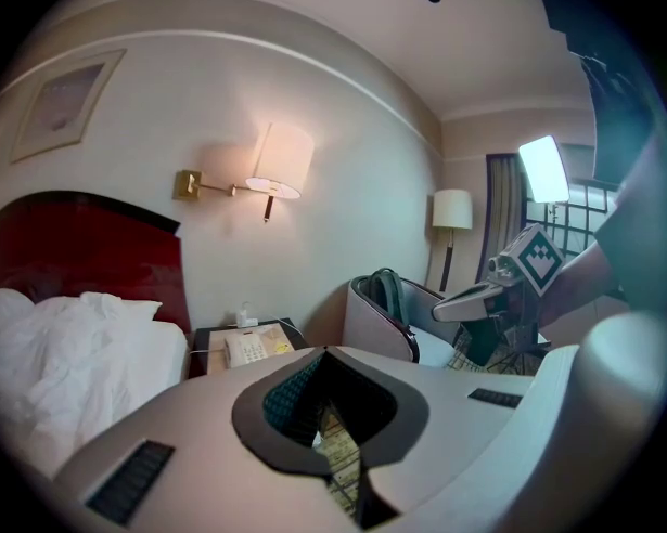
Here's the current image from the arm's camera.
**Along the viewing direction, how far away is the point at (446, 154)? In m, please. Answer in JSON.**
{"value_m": 1.732}

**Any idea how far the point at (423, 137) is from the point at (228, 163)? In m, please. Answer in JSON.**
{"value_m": 1.984}

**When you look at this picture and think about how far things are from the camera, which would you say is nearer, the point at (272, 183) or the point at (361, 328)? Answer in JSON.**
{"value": "point at (272, 183)"}

